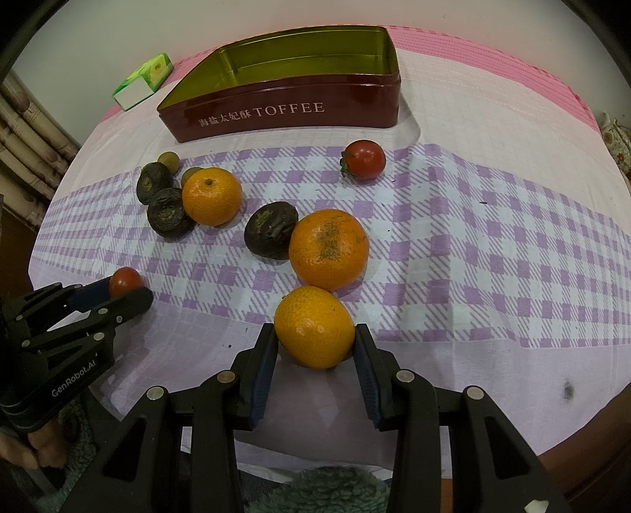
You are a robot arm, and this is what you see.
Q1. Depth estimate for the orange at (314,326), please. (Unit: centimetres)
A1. approximately 10.1 centimetres

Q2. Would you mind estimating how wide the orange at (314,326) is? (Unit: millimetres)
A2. approximately 39 millimetres

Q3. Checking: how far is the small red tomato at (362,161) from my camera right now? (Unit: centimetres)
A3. approximately 14.0 centimetres

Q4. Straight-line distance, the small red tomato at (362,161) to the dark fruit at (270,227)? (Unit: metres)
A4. approximately 0.070 metres

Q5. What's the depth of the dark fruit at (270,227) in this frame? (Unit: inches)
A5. approximately 5.2 inches

